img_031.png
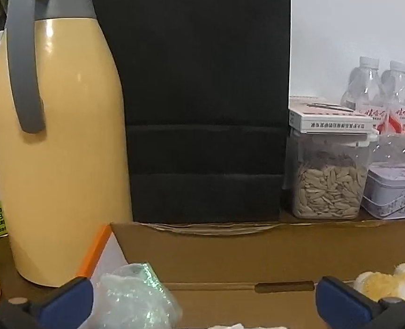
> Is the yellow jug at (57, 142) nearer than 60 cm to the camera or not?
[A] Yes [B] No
A
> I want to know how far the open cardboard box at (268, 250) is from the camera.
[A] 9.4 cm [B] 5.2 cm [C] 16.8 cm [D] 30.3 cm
D
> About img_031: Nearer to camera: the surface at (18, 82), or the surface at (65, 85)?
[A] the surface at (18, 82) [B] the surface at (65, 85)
A
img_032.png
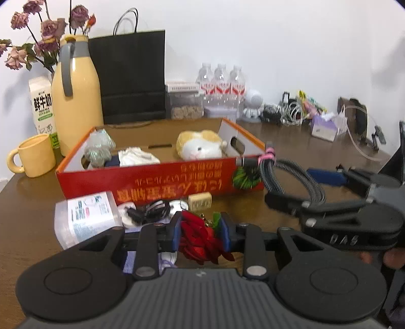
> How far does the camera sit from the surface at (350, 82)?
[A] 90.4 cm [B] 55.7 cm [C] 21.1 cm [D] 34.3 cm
A
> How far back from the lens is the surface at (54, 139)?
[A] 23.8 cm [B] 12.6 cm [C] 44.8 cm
C
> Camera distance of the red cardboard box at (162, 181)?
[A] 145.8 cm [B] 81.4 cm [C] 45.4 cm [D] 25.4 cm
D
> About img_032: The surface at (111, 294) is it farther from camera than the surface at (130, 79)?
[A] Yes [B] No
B
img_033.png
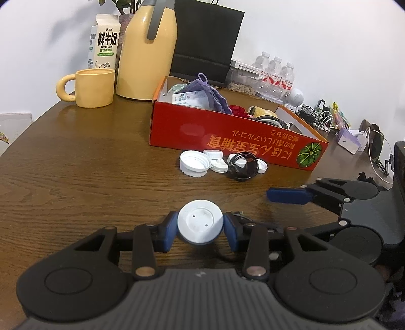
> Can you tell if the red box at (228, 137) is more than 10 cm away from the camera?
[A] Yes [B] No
A
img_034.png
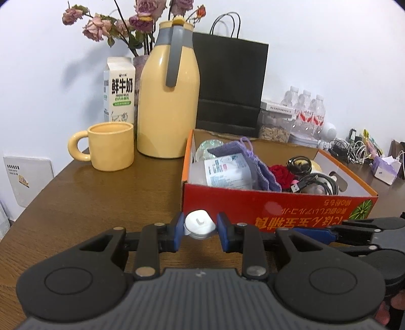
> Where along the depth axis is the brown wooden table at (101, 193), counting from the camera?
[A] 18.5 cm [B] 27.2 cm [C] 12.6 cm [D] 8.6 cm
B
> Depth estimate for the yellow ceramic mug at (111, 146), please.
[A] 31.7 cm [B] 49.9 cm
A
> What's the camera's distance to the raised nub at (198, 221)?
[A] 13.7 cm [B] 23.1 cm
A
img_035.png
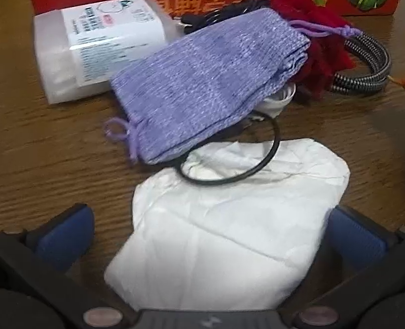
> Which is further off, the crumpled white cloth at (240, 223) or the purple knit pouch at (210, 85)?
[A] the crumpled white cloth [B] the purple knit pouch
B
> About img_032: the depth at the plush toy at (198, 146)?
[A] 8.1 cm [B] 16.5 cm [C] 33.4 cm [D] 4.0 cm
C
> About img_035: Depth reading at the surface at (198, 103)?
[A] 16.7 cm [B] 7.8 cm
A
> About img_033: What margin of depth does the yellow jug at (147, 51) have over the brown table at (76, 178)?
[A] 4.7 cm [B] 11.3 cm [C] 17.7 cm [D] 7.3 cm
C
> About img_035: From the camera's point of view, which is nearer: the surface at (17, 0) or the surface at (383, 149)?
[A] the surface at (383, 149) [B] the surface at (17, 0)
A
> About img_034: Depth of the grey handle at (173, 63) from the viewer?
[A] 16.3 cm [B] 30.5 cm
B
